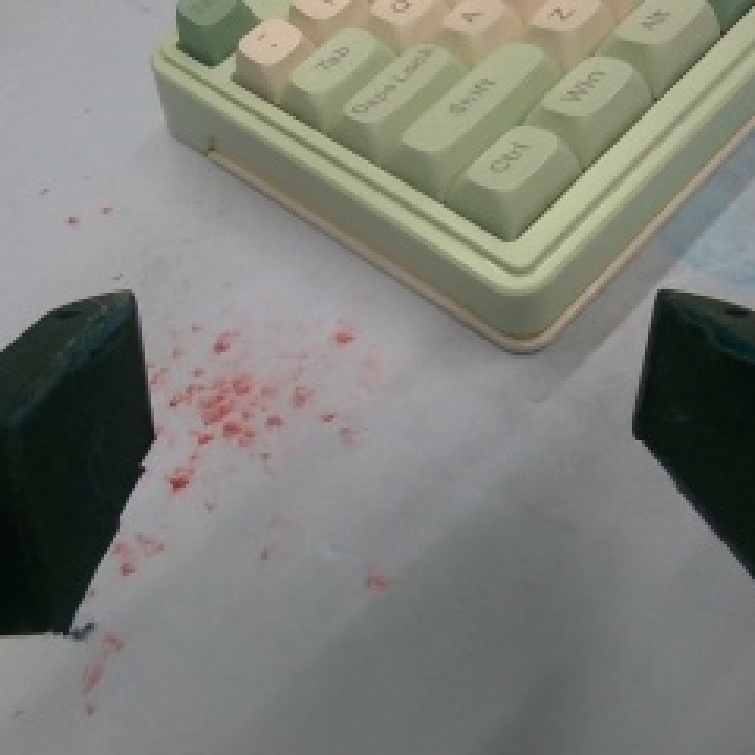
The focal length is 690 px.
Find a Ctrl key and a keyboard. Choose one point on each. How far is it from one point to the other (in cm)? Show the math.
Ctrl key: pixel (517, 177), depth ≈ 13.2 cm
Keyboard: pixel (489, 133), depth ≈ 14.3 cm
Difference in the image plane ≈ 1.3 cm
Depth difference = 14.3 - 13.2 = 1.1 cm
Distance = sqrt(difference in the image plane^2 + depth difference^2) = sqrt(1.3^2 + 1.1^2) = 1.7 cm
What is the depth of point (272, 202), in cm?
19.3
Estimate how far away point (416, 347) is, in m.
0.154
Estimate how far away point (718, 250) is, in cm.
14.5
